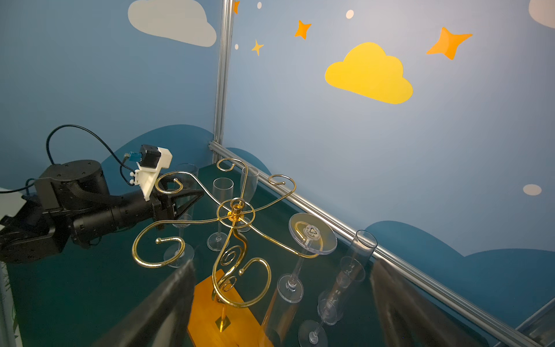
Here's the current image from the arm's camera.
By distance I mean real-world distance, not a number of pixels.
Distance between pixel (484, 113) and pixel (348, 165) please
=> About 34.3 cm.
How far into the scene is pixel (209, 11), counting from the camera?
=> About 76.3 cm.
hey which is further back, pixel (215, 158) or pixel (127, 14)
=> Pixel (215, 158).
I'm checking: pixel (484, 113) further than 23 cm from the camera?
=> Yes.
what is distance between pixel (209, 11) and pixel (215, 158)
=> About 61.0 cm.
